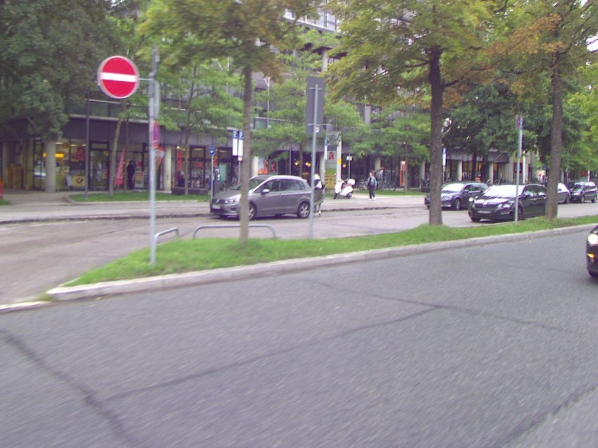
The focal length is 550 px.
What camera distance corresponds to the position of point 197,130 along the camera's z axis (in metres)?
31.0

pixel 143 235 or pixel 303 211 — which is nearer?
pixel 143 235

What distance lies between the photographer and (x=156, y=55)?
376 inches

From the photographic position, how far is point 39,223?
1582cm

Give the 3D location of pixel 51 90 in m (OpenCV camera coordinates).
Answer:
(-8.29, -4.28, 17.51)

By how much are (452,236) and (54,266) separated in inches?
361

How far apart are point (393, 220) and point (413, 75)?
299 inches

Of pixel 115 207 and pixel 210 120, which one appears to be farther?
pixel 210 120

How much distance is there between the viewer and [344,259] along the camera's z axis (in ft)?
34.7

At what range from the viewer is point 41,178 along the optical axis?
33.2 meters

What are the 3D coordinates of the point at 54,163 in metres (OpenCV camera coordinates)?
(-13.99, -3.28, 30.29)

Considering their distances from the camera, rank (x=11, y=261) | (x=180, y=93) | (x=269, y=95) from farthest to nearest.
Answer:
(x=269, y=95)
(x=180, y=93)
(x=11, y=261)

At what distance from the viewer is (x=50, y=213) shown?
17.5 m

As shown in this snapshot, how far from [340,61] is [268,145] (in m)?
19.5

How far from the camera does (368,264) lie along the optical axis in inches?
403

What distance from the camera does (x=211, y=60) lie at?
9250 mm

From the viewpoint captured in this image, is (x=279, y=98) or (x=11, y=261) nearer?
(x=11, y=261)

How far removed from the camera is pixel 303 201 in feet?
69.5

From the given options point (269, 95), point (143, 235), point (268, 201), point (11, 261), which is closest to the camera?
point (11, 261)

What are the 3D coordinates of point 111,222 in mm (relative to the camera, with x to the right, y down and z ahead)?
(-5920, -25, 16970)

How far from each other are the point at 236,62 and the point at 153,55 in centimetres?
170

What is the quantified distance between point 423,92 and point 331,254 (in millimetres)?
6363

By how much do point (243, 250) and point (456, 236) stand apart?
6339 millimetres
